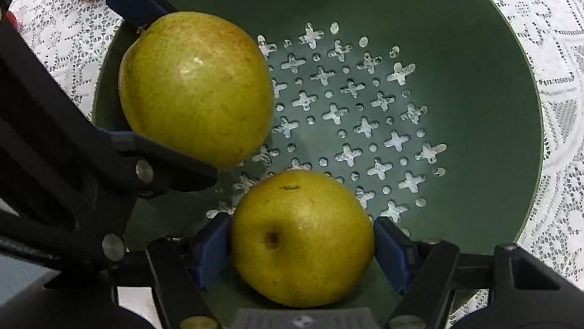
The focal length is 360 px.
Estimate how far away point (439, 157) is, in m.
0.203
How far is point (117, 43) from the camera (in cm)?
14.3
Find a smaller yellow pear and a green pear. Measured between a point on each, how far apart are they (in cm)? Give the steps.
Smaller yellow pear: at (301, 239), depth ≈ 11.8 cm
Green pear: at (195, 87), depth ≈ 12.2 cm
Gap across the image ≈ 6.5 cm
Depth gap = 12.2 - 11.8 = 0.4 cm
Total distance = √(gap across the image² + depth gap²) = √(6.5² + 0.4²) = 6.5 cm
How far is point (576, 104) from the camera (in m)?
0.224
